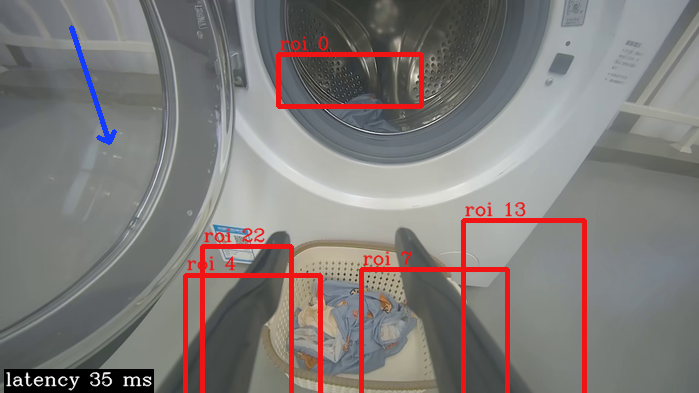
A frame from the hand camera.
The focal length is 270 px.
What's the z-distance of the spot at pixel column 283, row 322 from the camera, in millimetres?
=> It's 415 mm away.
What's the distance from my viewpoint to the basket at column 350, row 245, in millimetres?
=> Maybe 487 mm.
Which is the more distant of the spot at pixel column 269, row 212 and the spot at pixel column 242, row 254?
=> I think the spot at pixel column 242, row 254.
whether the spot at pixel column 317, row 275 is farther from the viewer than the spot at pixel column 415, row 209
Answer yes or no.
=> yes
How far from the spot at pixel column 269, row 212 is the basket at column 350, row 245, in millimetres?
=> Estimated: 153 mm.
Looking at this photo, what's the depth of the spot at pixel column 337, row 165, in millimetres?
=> The spot at pixel column 337, row 165 sits about 412 mm away.
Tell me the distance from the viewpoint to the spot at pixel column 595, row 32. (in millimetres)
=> Close to 275 mm.
